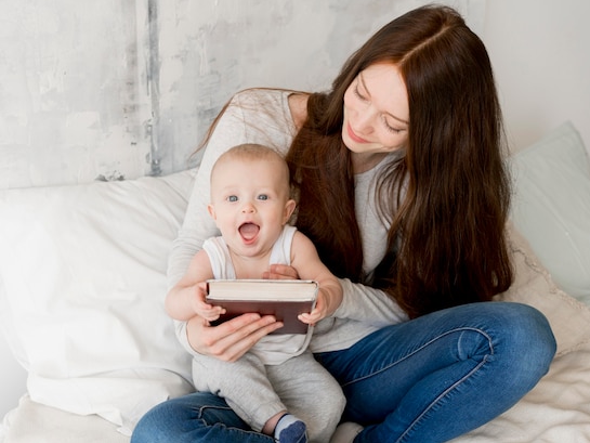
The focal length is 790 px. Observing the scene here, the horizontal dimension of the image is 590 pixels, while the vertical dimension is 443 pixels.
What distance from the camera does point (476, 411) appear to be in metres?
1.44

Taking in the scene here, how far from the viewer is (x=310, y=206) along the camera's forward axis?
1585mm

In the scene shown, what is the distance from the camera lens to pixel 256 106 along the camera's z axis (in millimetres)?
1638

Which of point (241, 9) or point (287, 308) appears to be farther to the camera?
point (241, 9)

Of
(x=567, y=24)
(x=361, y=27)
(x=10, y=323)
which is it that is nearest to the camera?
(x=10, y=323)

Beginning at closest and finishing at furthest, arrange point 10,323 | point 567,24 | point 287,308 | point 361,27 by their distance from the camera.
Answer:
point 287,308 < point 10,323 < point 361,27 < point 567,24

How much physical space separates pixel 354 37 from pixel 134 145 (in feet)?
2.32

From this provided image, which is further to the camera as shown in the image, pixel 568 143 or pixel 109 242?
pixel 568 143

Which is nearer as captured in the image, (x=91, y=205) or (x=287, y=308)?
(x=287, y=308)

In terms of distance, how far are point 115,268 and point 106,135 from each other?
0.31 metres

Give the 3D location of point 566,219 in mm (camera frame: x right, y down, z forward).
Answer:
(746, -6, 2162)

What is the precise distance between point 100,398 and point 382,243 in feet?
2.14

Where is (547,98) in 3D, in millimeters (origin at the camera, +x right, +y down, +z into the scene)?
(861, -421, 2690)

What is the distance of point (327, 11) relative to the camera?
2024 mm

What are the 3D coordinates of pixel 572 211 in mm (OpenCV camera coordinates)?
(772, -27, 2195)

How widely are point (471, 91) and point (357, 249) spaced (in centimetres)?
39

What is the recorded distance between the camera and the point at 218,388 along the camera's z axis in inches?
56.0

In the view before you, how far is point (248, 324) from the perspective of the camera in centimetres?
135

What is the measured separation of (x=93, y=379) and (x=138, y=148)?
54 cm

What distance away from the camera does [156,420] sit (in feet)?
4.34

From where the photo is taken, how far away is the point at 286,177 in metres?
1.46

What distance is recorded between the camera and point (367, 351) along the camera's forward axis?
5.29 ft

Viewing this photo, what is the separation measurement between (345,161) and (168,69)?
464mm
